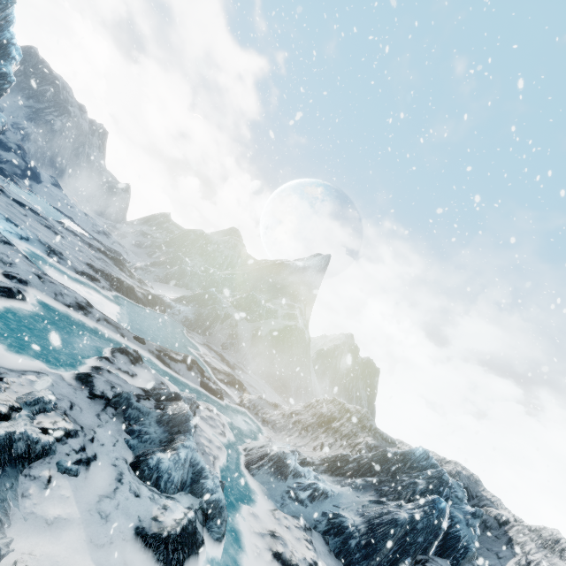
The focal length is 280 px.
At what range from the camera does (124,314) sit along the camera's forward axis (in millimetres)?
20641

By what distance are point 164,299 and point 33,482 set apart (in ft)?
107

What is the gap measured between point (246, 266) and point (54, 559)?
69.3 metres

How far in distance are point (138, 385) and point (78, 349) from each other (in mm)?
2630

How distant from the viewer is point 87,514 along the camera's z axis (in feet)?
16.3

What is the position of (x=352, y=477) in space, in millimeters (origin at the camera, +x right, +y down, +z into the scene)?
(3398, 9501, 13852)

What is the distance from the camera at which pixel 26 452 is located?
4.93m

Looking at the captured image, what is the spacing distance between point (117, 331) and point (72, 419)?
30.0 feet

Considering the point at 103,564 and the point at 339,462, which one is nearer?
the point at 103,564

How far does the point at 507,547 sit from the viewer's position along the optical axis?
39.0ft

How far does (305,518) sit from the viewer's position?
34.5ft

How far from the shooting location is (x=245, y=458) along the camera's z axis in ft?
39.7

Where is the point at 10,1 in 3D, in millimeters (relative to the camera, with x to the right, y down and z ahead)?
(-25397, -26220, 26344)

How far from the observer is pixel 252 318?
4628 centimetres

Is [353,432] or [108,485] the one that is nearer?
[108,485]

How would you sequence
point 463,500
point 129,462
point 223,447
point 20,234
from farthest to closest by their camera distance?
point 20,234
point 463,500
point 223,447
point 129,462

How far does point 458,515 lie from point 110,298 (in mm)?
23879

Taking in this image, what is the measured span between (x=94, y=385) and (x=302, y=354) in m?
40.9

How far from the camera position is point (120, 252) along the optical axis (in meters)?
59.2

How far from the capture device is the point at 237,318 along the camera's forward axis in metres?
44.3

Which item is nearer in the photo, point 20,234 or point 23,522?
point 23,522

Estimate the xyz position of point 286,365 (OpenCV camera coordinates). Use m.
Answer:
(0.61, 12.60, 43.12)

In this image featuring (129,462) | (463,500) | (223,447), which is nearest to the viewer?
(129,462)
